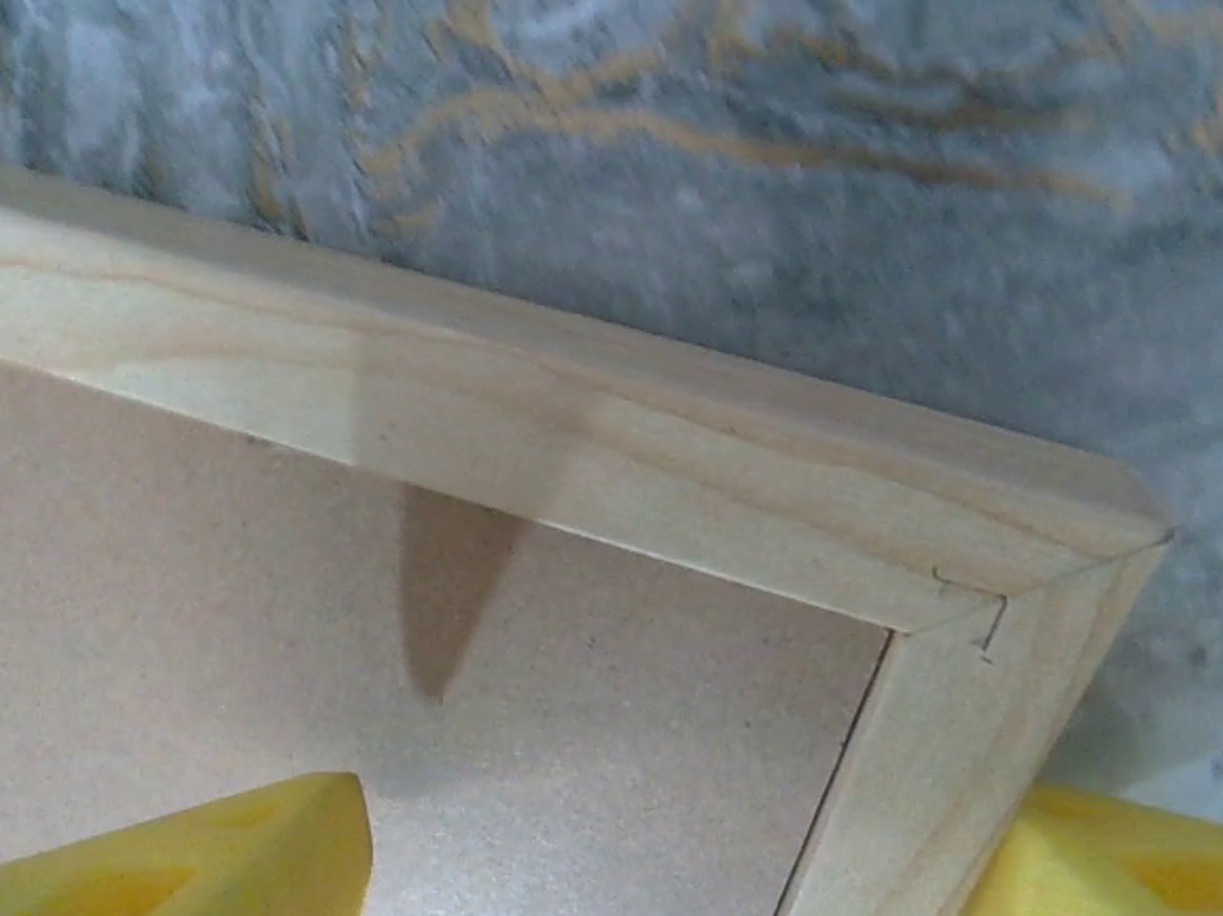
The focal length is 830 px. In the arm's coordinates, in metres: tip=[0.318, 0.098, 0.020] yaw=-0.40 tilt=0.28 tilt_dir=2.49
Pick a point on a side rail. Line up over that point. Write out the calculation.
Side rail: at (961, 813)
Where the gripper would land: (666, 772)
Gap right in the picture: about 0.032 m
Gap up in the picture: about 0.010 m (as if seen from straight overhead; perspective puts the point's pixel below the landing spot)
Picture right, in the arm's axes = (cos(yaw), sin(yaw)) = (cos(-0.40), sin(-0.40)) = (0.921, -0.389)
Picture up, in the arm's axes = (-sin(yaw), cos(yaw)) = (0.389, 0.921)
Move = gap right * picture right + gap up * picture up = 0.032 * (0.921, -0.389) + 0.010 * (0.389, 0.921) = (0.033, -0.003) m
New position = tip + move = (0.318, 0.098) + (0.033, -0.003) = (0.351, 0.095) m
Distance to move = sqrt(0.033^2 + (-0.003)^2) = 0.033 m
Lined up before the move (within 0.02 m)? 0.033 >= 0.02, so no
